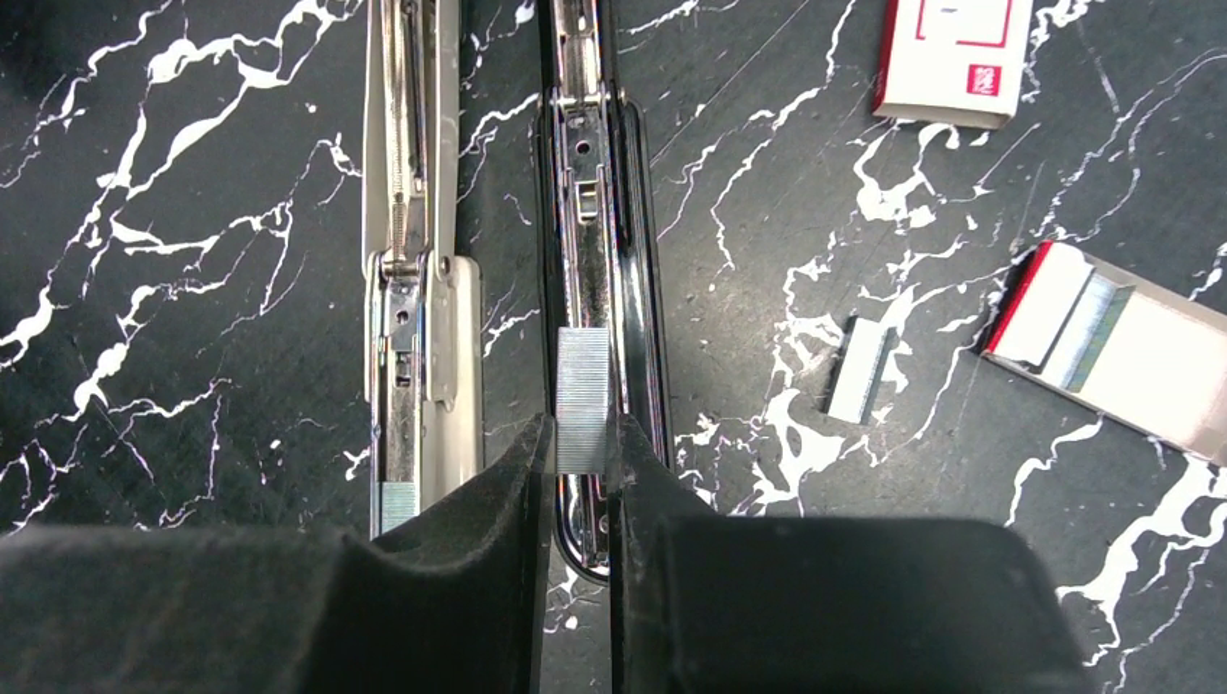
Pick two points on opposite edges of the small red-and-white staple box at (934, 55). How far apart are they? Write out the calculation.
Physical size ≈ 4.1 cm
Opposite edges: (882, 50), (1023, 66)
Apparent size = sqrt((1023 - 882)^2 + (66 - 50)^2) = 142 px
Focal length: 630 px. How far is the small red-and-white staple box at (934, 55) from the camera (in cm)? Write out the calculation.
Depth = focal length * physical size / apparent size = 630 * 4.1 / 142 = 18.2 cm
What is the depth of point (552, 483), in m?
0.121
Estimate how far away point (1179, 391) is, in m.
0.184
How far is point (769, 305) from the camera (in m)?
0.203
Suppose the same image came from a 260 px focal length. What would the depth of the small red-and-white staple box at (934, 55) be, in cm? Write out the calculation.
Depth = focal length * physical size / apparent size = 260 * 4.1 / 142 = 7.5 cm
